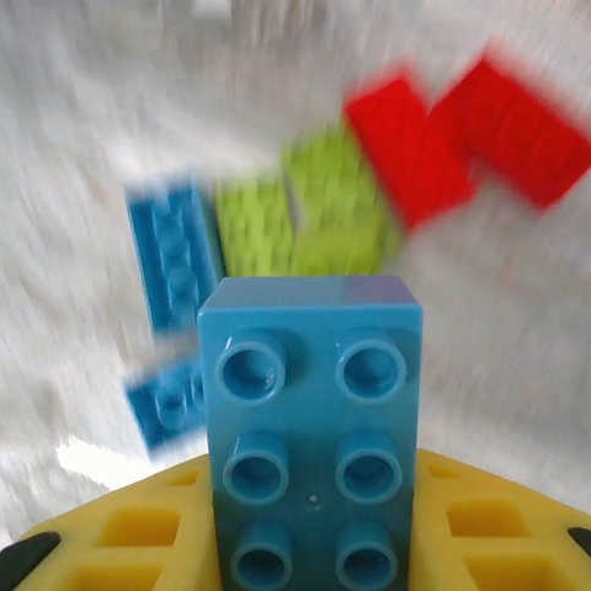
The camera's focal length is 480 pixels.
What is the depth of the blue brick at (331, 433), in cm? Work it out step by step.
True size ~ 3.0 cm
Endpoints: (207, 433), (415, 433)
Apparent size = 415 - 207 = 208 px
Distance = focal length * true size / apparent size = 480 * 3.0 / 208 = 6.9 cm
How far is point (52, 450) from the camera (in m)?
0.219
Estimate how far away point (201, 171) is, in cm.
22.6
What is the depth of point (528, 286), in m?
0.206
